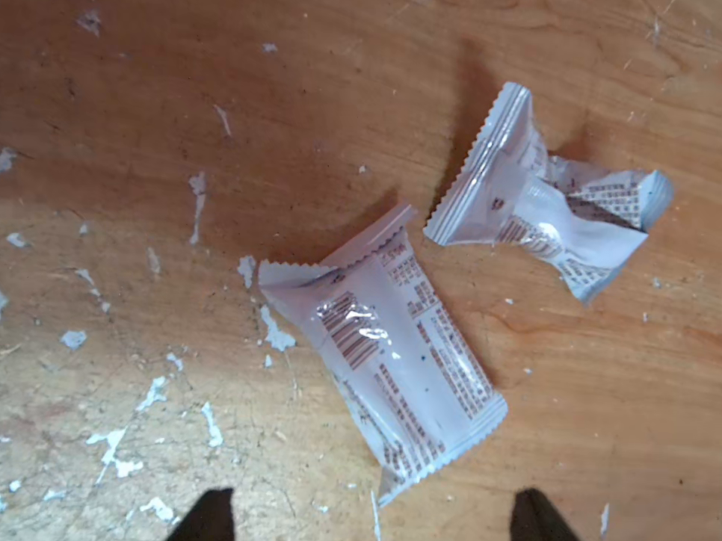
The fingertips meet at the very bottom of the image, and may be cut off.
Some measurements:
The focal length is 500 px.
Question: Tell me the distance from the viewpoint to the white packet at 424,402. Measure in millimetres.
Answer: Approx. 162 mm.

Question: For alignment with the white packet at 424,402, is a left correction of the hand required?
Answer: No.

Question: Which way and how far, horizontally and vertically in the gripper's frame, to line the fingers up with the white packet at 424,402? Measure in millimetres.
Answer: Right by 20 mm and down by 32 mm.

